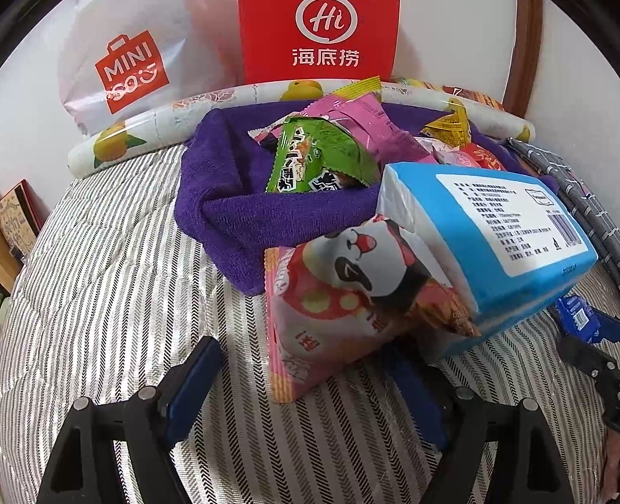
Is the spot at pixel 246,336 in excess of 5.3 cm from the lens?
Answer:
yes
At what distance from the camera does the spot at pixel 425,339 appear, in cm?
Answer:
9.6 cm
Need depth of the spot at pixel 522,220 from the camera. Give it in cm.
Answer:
9.6 cm
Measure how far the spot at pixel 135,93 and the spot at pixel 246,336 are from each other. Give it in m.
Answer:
0.325 m
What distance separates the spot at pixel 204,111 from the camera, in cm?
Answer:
24.8 cm
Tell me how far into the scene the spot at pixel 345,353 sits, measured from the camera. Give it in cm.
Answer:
9.0 cm
